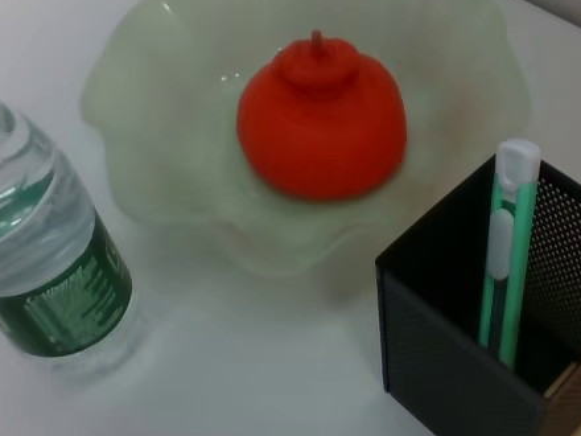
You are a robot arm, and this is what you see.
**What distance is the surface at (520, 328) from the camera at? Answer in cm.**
35.8

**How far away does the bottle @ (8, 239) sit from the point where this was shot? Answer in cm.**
28.9

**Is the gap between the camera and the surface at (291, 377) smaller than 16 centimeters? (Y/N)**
N.

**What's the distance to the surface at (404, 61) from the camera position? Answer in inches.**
17.8

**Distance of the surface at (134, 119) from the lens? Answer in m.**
0.413

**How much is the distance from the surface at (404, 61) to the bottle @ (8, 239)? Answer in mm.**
250

